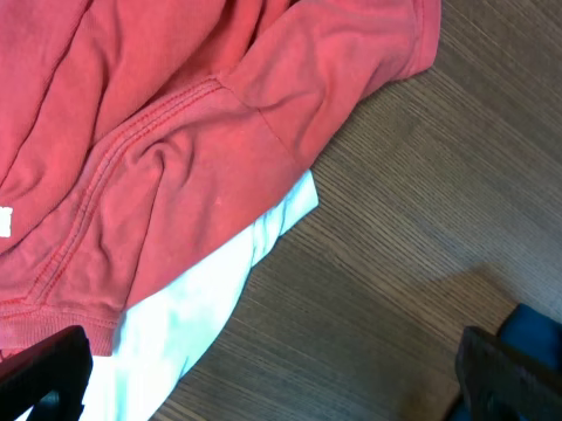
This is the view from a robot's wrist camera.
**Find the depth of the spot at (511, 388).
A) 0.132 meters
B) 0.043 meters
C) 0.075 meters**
C) 0.075 meters

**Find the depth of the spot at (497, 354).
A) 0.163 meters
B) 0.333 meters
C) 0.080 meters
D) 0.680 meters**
C) 0.080 meters

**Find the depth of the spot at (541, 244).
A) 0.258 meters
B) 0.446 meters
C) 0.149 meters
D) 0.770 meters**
A) 0.258 meters

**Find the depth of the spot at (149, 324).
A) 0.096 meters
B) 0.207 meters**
B) 0.207 meters

